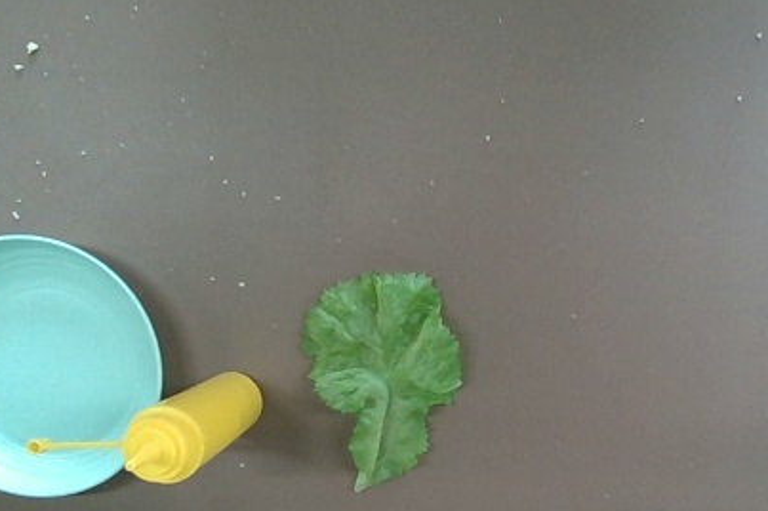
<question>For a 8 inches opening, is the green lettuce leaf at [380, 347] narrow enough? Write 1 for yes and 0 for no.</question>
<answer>1</answer>
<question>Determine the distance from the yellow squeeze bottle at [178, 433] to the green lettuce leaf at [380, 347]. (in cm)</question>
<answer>The distance is about 17.3 centimetres.</answer>
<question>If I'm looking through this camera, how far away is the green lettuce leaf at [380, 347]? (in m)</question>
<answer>Around 0.558 metres.</answer>
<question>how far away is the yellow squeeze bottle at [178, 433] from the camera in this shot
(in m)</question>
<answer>The yellow squeeze bottle at [178, 433] sits about 0.428 metres away.</answer>
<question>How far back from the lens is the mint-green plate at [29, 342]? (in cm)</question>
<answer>Around 56.7 centimetres.</answer>
